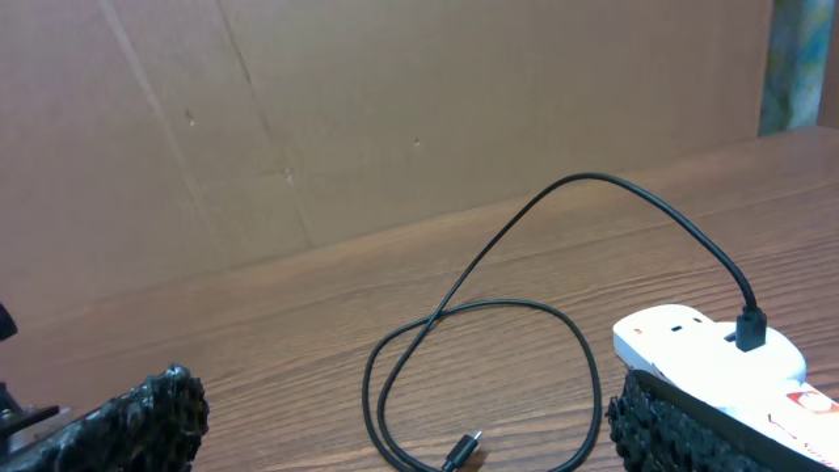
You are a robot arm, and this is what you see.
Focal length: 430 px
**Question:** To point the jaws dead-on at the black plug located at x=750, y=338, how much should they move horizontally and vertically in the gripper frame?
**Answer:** 18.2 cm to the right, 7.6 cm down.

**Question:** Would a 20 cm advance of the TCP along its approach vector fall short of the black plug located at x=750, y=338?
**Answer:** No.

